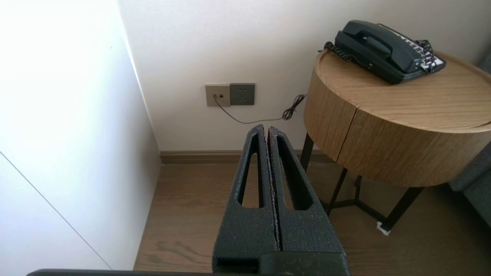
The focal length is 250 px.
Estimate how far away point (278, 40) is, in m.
0.793
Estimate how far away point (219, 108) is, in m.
0.990
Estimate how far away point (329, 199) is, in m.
1.100
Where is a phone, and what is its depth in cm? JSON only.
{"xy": [399, 58], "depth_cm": 51.4}
